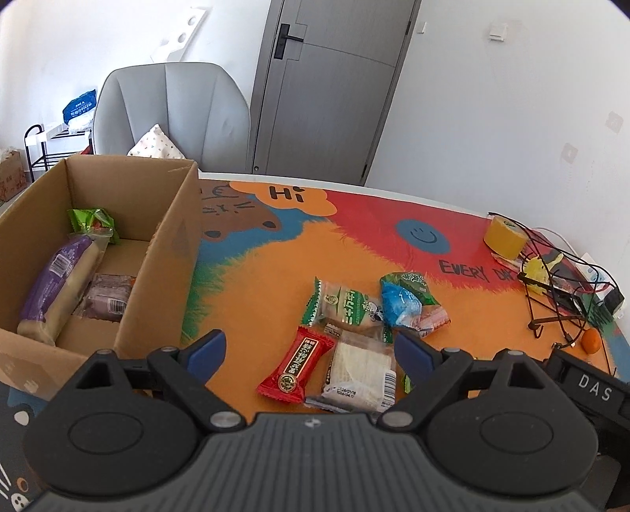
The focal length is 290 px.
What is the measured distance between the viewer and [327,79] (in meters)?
1.480

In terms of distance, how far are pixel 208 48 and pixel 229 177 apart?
141.1 cm

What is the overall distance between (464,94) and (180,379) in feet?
4.450

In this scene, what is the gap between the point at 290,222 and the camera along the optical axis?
0.364 m

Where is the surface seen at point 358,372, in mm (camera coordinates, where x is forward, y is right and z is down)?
(189, 32, 74)

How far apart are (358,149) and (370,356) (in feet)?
6.027

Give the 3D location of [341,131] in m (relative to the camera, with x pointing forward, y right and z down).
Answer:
(1.721, 0.189, -0.838)

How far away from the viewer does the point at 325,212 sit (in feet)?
1.314

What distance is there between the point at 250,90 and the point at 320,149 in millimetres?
587

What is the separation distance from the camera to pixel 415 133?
1364 millimetres

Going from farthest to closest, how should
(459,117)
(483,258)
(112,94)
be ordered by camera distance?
(459,117) → (112,94) → (483,258)

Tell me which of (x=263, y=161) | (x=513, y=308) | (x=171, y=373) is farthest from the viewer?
(x=263, y=161)

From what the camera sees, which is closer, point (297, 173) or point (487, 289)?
point (487, 289)

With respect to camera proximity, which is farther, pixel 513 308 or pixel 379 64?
pixel 379 64

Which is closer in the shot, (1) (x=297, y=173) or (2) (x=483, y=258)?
(2) (x=483, y=258)

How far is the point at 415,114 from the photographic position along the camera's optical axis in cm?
135.8

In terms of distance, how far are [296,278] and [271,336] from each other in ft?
0.247

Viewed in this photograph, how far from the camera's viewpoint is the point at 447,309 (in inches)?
11.88

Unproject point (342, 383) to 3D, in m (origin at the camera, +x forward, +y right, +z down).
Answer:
(0.181, 0.020, 0.078)

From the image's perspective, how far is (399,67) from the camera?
1.457 meters

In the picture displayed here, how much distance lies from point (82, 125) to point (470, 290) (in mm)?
1988

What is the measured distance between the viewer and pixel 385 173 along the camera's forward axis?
1702 mm

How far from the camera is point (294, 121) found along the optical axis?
1635 millimetres
